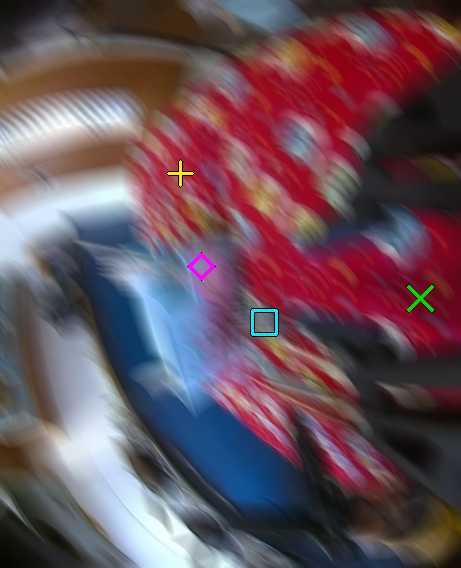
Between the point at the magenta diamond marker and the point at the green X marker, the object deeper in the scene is the point at the magenta diamond marker.
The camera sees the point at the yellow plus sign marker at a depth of 0.271 metres.
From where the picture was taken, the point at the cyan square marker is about 0.241 metres away.
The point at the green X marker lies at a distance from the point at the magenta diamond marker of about 0.193 metres.
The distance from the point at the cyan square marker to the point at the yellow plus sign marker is 0.232 metres.
